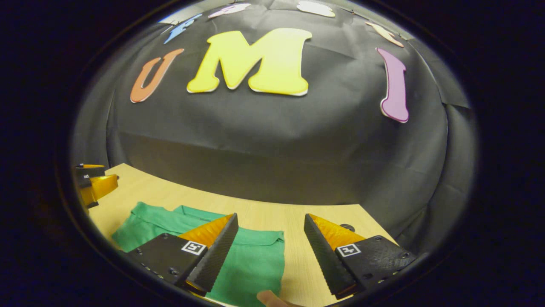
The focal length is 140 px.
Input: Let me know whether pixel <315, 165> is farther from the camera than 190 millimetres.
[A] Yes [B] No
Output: [A]
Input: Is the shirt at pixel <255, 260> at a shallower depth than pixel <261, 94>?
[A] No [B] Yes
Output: [B]
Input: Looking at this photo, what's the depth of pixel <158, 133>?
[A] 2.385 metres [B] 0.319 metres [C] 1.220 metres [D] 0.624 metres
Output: [B]
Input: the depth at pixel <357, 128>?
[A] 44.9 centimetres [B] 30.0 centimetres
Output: [B]
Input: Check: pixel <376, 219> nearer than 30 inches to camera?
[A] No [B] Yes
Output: [B]
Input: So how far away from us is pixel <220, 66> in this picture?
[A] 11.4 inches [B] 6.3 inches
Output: [A]
